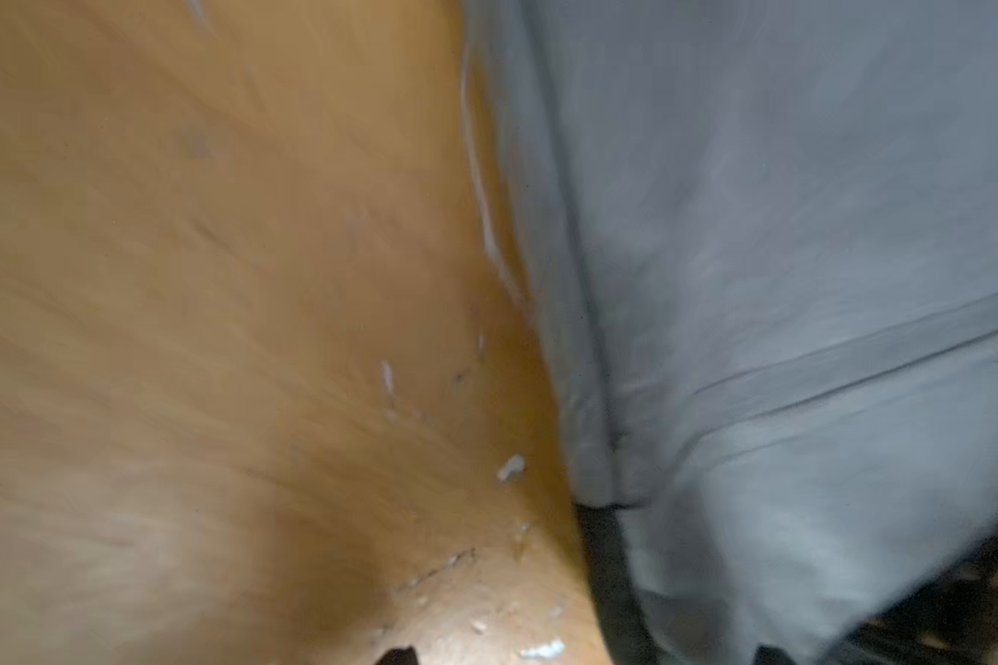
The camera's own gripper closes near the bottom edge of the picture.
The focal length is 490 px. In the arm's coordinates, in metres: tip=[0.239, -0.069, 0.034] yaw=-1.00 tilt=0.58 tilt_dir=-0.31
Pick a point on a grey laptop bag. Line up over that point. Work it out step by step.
Grey laptop bag: pixel (885, 253)
Where the gripper would land: (507, 591)
Gap right in the image ≈ 0.087 m
Gap up in the image ≈ 0.077 m
Image right, in the arm's axes = (cos(yaw), sin(yaw)) = (cos(-1.00), sin(-1.00)) = (0.540, -0.841)
Image up, in the arm's axes = (-sin(yaw), cos(yaw)) = (0.841, 0.540)
Move = gap right × image right + gap up × image up = 0.087 × (0.540, -0.841) + 0.077 × (0.841, 0.540) = (0.112, -0.032) m
Goal = tip + move = (0.239, -0.069) + (0.112, -0.032) = (0.351, -0.101) m
Length of the move = √(0.112² + (-0.032)²) = 0.116 m
Lined up before the move (within 0.02 m)? 0.116 ≥ 0.02, so no
